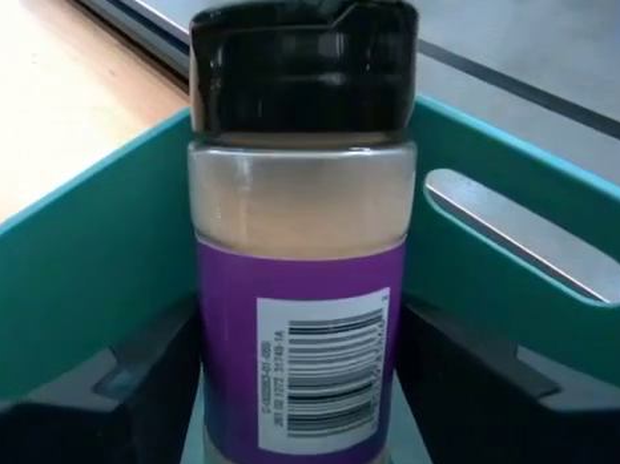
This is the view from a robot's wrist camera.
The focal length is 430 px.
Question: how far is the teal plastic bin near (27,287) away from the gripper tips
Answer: Around 0.067 meters.

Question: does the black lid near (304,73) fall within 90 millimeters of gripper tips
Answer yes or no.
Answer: Yes.

